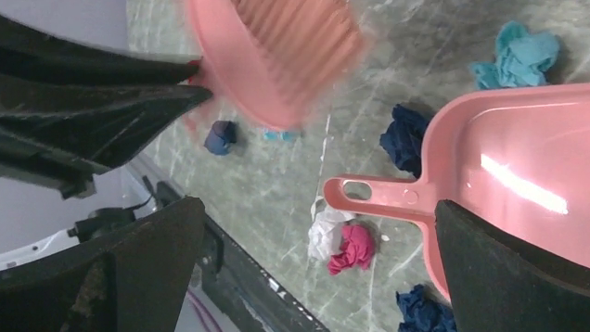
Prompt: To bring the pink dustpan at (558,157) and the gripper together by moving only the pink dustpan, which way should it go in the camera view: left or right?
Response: left

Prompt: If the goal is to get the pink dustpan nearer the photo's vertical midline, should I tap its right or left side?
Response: right

